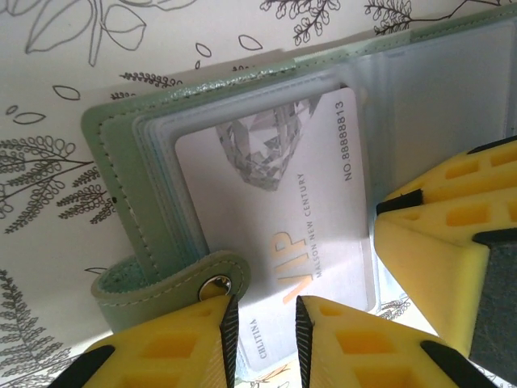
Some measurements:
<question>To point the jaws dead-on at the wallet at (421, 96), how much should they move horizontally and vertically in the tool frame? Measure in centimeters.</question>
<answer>Right 5.2 cm; up 5.5 cm.</answer>
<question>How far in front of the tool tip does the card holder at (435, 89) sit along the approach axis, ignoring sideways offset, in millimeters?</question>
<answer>44 mm.</answer>
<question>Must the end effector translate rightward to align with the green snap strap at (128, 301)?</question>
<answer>No.</answer>
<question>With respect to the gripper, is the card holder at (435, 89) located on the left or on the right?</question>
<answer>Right.</answer>
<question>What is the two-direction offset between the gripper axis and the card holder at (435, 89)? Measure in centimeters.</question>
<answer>Right 5.8 cm; up 5.7 cm.</answer>
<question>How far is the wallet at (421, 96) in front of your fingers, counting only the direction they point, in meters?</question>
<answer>0.041 m.</answer>
